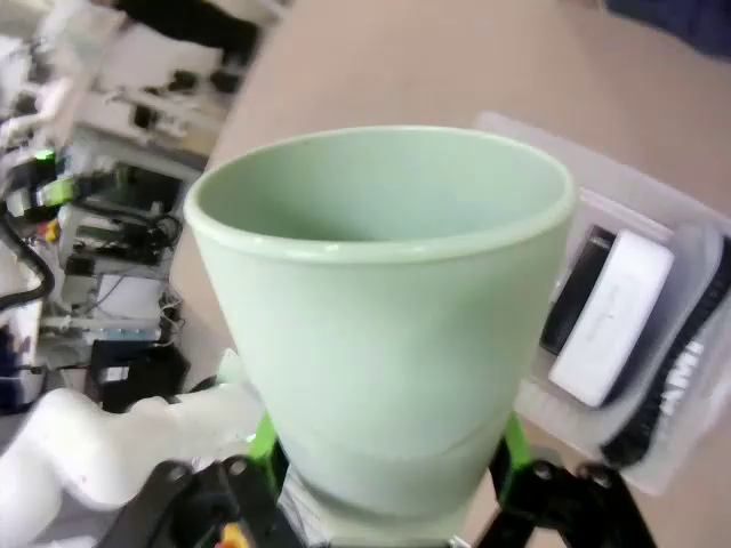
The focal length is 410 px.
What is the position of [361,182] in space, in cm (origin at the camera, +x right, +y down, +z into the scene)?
(-0.2, -3.2, 13.0)

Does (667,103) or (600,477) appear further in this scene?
(667,103)

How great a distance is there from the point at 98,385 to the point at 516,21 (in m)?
2.236

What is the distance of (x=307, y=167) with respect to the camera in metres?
0.123

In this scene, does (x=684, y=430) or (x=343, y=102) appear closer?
(x=684, y=430)

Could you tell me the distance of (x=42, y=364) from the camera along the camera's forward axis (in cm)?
187.7

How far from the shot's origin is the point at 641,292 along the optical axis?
256 mm

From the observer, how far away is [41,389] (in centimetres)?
201.6

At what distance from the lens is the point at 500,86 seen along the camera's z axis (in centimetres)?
39.7

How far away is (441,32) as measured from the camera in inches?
17.36

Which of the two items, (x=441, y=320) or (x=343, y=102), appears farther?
(x=343, y=102)

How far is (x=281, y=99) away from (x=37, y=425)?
0.613 metres

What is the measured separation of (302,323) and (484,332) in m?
0.034

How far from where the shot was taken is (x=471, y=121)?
1.360ft

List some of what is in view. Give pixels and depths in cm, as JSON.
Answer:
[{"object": "hollow cup", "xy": [383, 309], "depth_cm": 6.7}]

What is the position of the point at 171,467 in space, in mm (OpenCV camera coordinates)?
(-59, 56, 107)

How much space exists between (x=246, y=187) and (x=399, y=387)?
0.228 ft

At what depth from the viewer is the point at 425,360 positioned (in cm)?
7.5
